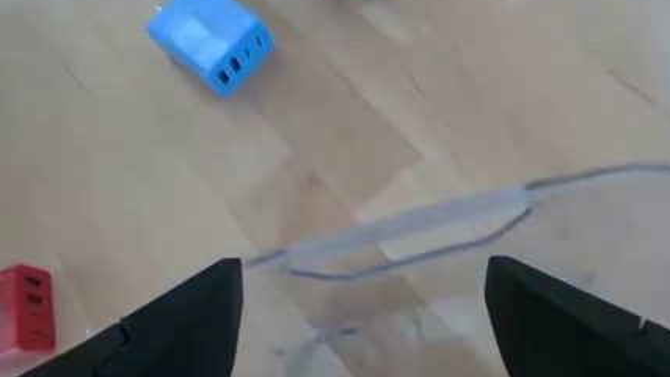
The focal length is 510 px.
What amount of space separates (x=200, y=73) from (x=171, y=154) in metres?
0.05

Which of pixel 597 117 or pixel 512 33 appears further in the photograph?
pixel 512 33

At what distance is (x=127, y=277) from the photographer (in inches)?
10.62

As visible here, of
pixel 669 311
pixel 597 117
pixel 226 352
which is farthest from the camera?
pixel 597 117

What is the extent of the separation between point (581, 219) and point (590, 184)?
0.057ft

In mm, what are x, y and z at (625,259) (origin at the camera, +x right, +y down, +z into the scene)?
(127, 31, 225)

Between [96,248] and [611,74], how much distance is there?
284 millimetres

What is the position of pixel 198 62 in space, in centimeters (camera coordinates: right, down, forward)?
(-7.4, -6.8, 27.4)

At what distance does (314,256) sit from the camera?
253 mm

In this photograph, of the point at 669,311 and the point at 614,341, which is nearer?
the point at 614,341

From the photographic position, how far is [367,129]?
27.0cm

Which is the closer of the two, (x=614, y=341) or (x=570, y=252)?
(x=614, y=341)

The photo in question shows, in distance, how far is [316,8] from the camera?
30.1 cm

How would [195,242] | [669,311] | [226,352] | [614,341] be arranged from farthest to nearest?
[195,242] > [669,311] > [226,352] > [614,341]

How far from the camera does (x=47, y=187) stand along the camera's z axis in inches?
11.79

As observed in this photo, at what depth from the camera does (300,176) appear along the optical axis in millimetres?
269

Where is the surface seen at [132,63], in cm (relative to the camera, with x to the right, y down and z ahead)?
(-12.7, -7.8, 31.6)

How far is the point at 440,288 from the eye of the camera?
236 millimetres

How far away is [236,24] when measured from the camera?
0.28 m

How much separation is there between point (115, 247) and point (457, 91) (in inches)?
7.97

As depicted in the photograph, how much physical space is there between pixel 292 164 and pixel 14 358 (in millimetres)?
171

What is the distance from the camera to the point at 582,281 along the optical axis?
225 mm

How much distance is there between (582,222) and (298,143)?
0.14 metres
